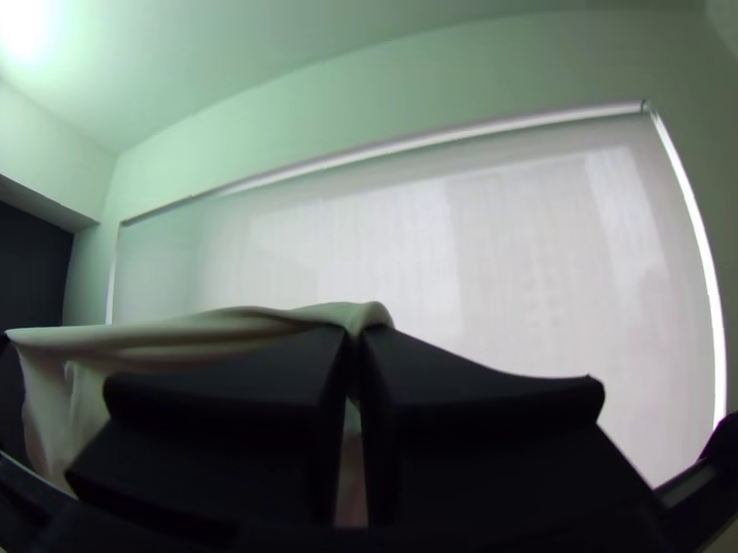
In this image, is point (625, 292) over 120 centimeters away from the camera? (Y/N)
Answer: N
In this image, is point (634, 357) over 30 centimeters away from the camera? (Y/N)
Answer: Y
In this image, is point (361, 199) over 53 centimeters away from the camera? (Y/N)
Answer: Y
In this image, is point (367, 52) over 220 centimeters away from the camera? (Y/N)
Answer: N
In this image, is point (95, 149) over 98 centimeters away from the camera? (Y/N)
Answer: Y
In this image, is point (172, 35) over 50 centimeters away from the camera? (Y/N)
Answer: Y
